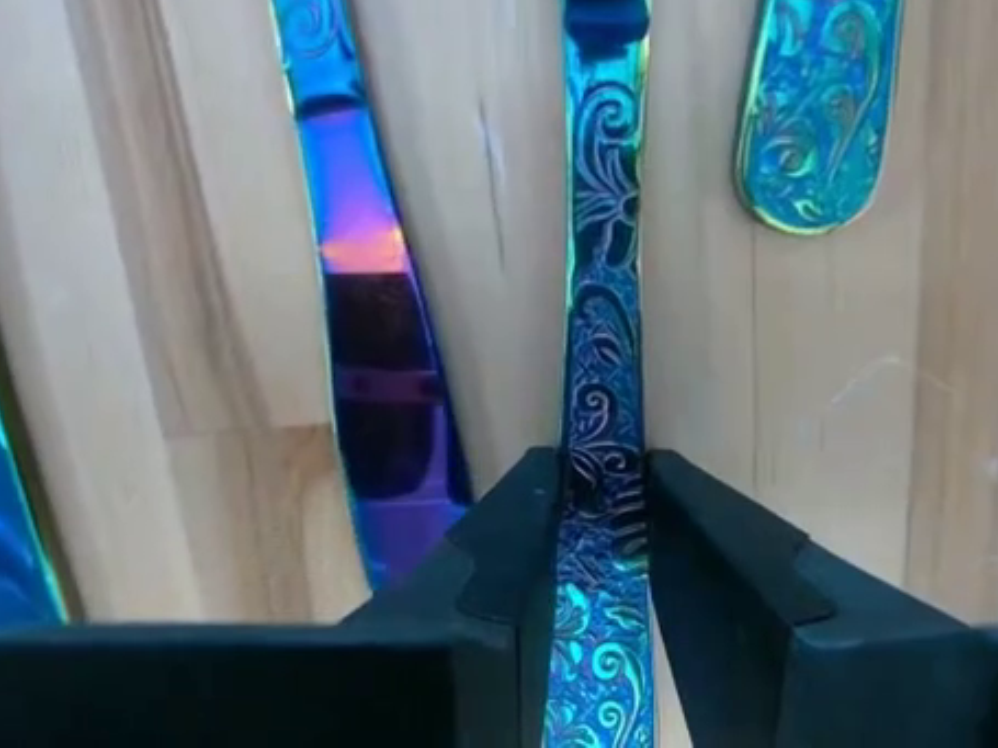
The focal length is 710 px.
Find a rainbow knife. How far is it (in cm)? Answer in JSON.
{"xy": [393, 417], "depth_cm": 10.5}
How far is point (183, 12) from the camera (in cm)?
9.6
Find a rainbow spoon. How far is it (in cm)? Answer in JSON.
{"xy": [817, 99], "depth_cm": 9.3}
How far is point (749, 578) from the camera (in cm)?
6.6
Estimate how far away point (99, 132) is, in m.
0.101
